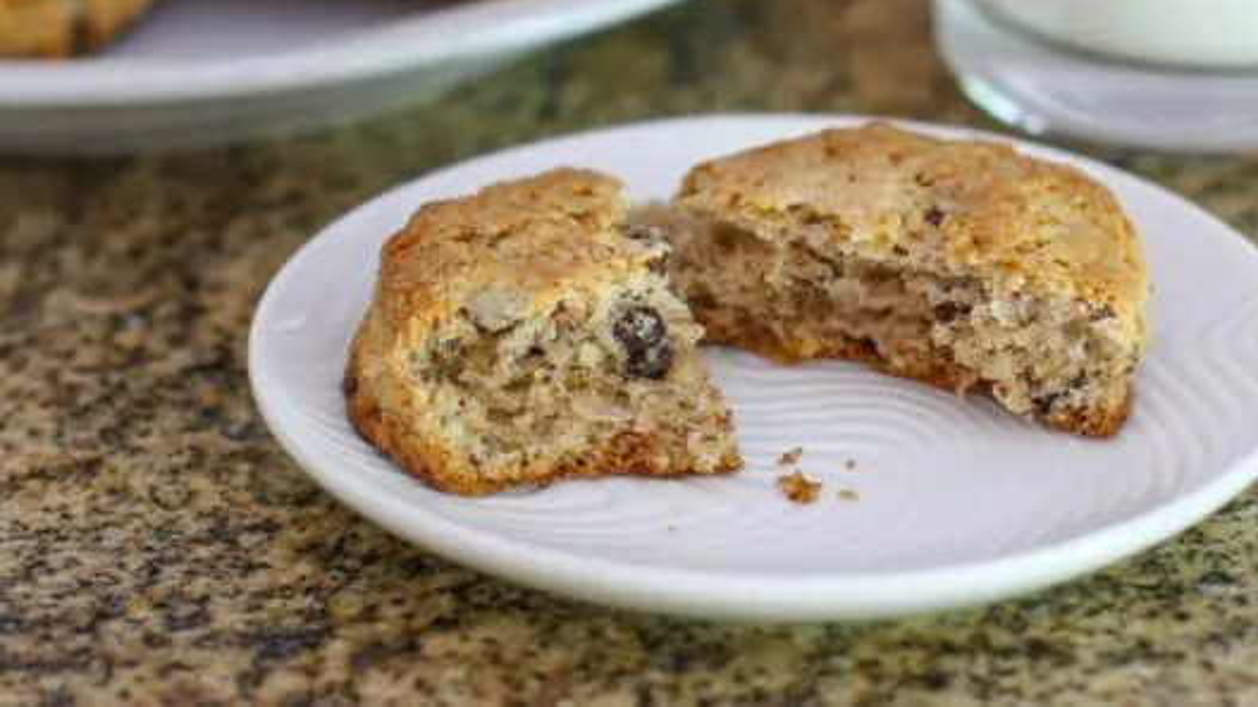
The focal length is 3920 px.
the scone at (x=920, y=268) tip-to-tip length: 7.7cm
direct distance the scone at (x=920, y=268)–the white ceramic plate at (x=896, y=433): 2.5cm
